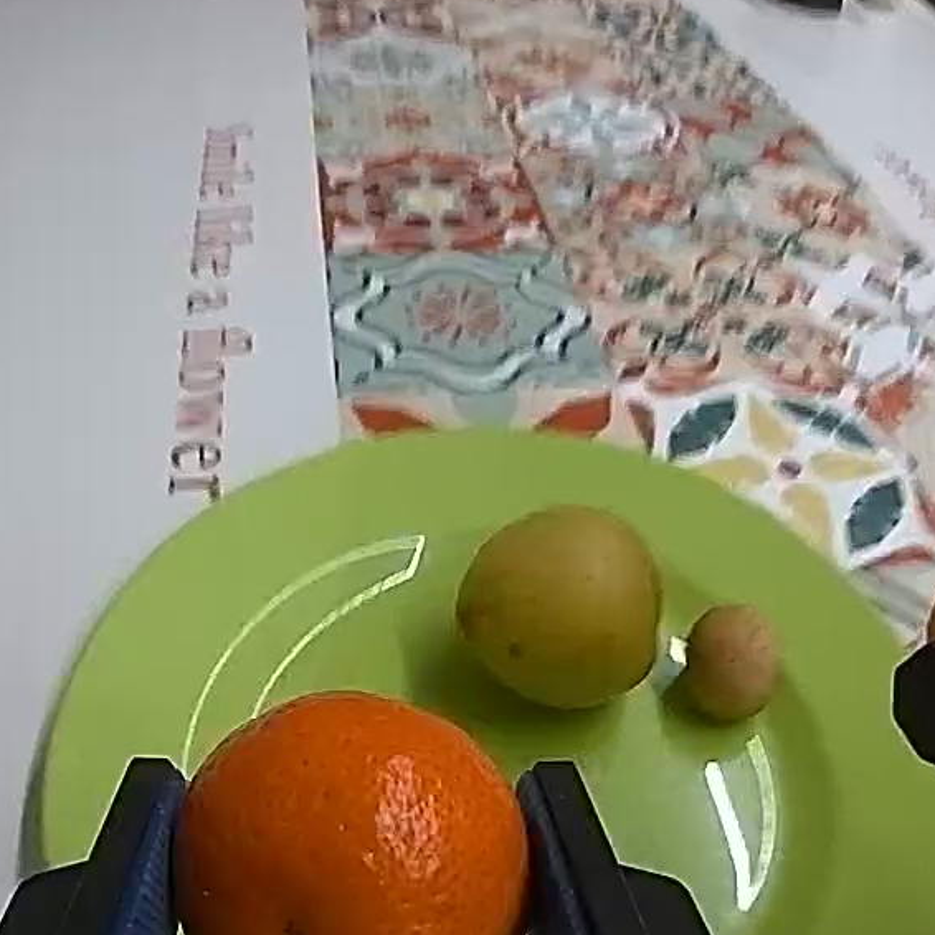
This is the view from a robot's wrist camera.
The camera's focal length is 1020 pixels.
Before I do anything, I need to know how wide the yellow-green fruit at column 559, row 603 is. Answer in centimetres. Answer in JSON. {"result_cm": 4.7}
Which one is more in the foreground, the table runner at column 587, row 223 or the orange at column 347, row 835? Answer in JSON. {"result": "orange"}
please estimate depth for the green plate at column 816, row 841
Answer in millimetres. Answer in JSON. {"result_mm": 218}
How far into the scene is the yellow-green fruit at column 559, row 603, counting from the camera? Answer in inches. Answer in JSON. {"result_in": 8.8}
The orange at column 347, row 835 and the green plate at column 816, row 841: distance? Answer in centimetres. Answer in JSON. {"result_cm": 17.8}
